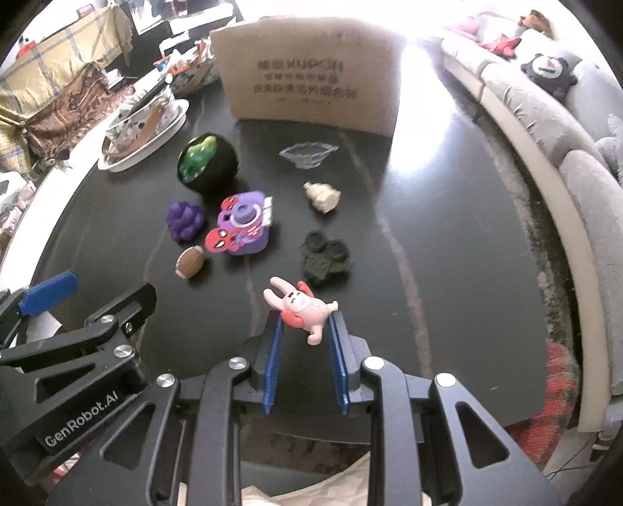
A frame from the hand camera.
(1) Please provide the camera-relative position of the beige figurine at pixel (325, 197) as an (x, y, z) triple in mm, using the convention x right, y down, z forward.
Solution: 17, -46, 193
